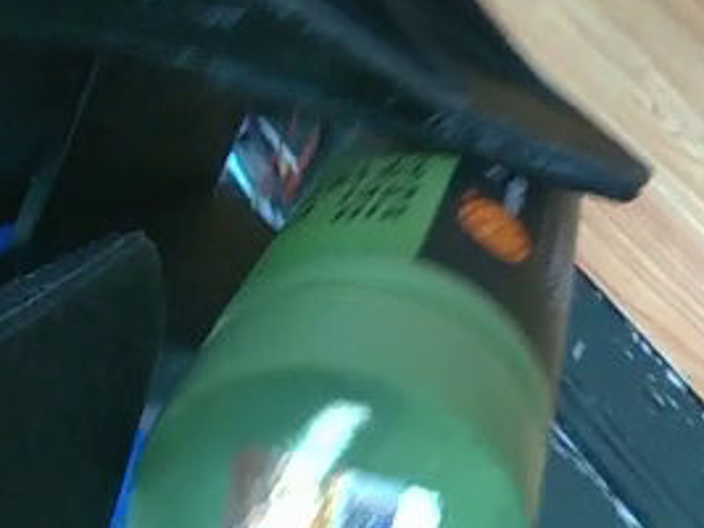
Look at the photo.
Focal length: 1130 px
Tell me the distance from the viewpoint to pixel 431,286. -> 14.7 centimetres
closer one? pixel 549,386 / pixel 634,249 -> pixel 549,386
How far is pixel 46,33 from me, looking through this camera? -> 15.6 centimetres
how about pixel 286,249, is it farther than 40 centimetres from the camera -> nope
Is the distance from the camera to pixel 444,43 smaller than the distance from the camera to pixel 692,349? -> yep
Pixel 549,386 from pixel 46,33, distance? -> 8.2 centimetres
